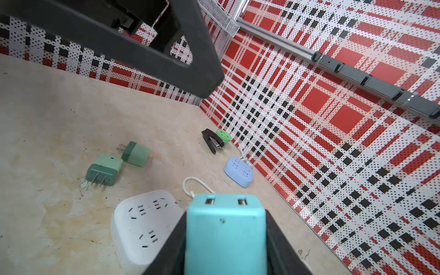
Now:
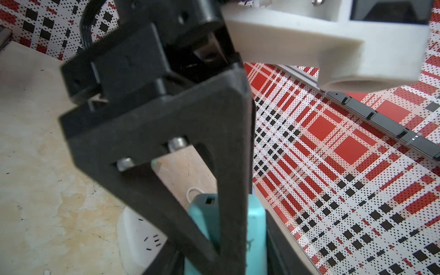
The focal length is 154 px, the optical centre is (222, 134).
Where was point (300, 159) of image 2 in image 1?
[296, 135]
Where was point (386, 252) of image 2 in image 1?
[384, 213]
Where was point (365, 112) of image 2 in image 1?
[359, 78]
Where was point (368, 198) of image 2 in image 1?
[366, 164]
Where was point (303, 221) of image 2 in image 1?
[303, 194]
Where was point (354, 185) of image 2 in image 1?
[351, 153]
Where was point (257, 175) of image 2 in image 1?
[255, 156]
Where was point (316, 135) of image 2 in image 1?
[311, 108]
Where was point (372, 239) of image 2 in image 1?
[370, 203]
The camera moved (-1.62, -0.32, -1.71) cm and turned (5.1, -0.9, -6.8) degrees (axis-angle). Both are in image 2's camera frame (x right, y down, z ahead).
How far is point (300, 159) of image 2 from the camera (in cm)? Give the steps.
Match in image 1: (296, 135)
Lens distortion: small
With the camera's turn undone = (296, 135) rotated by (-5.1, 0.9, 6.8) degrees = (298, 158)
Disparity in x = 298 - 300 = -2 px, too small to triangulate
Depth ≈ 63.0 cm
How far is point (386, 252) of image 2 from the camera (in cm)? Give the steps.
Match in image 1: (384, 213)
Lens distortion: small, but non-square pixels can throw off triangulation
Depth ≈ 44.8 cm
